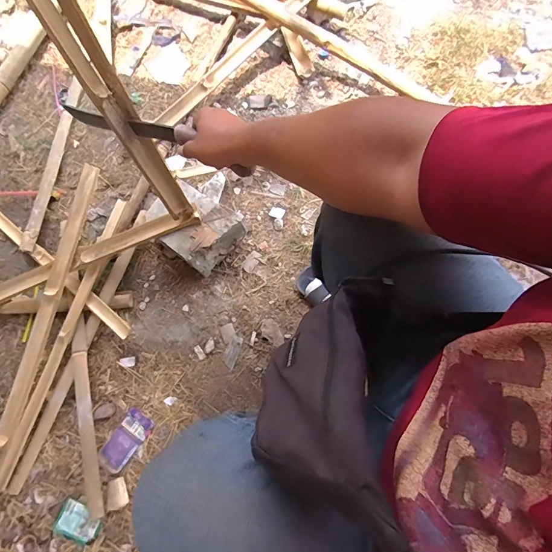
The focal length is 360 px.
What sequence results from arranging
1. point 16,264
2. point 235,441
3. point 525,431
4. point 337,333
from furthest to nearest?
point 16,264 > point 235,441 > point 337,333 > point 525,431

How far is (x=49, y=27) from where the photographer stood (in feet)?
1.483

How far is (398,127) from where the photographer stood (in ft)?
1.019

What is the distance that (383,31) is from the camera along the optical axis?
41.02 inches

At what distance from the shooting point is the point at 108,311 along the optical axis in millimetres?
804

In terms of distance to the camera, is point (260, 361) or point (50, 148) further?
point (50, 148)

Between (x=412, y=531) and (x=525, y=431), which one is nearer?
(x=525, y=431)

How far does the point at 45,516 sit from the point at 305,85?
3.950 feet

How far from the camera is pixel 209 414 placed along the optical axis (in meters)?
0.808

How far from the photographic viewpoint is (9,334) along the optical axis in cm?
86.4

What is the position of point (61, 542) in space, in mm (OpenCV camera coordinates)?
(-444, 550, 745)

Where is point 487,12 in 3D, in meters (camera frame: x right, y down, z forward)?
(0.603, -0.753, 1.029)

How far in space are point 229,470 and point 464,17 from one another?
1268 mm

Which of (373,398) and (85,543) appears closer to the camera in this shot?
(373,398)

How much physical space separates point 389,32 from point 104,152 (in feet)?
2.883

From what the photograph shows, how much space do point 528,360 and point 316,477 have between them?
173 millimetres

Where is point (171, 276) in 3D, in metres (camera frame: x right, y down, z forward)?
(-0.258, 0.001, 0.893)

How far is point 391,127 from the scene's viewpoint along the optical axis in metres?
0.315

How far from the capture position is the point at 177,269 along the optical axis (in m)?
0.896

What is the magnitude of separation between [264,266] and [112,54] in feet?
2.651

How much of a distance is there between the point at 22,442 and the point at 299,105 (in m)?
1.045

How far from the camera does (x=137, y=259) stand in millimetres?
903

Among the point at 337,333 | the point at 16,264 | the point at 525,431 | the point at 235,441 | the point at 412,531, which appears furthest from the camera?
the point at 16,264
